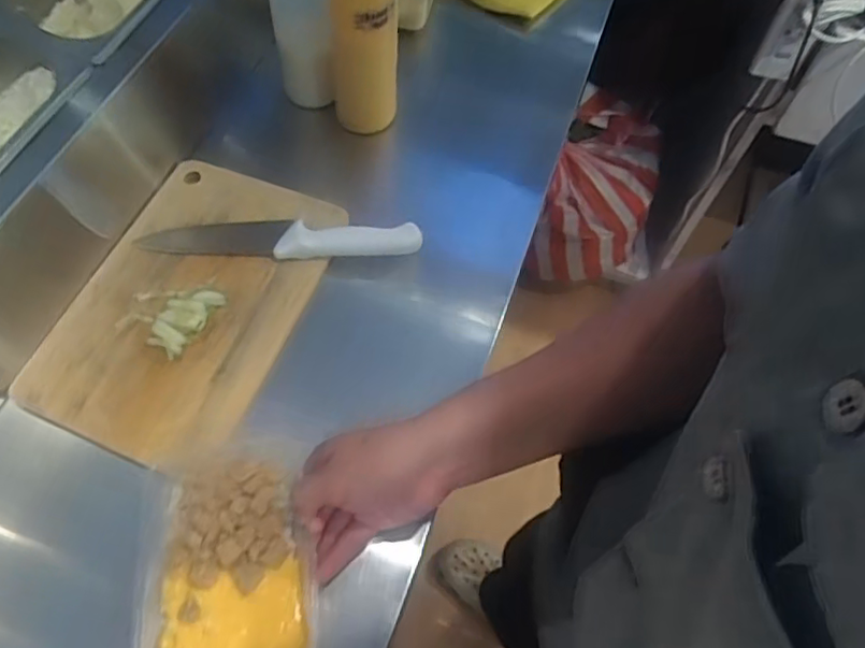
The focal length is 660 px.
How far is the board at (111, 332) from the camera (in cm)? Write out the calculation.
Edges: (259, 179), (102, 448)
True size: about 29.4 cm
Size in the image = sqrt((259 - 102)^2 + (448 - 179)^2) = 311 px
Distance = focal length * true size / size in the image = 660 * 29.4 / 311 = 62.4 cm
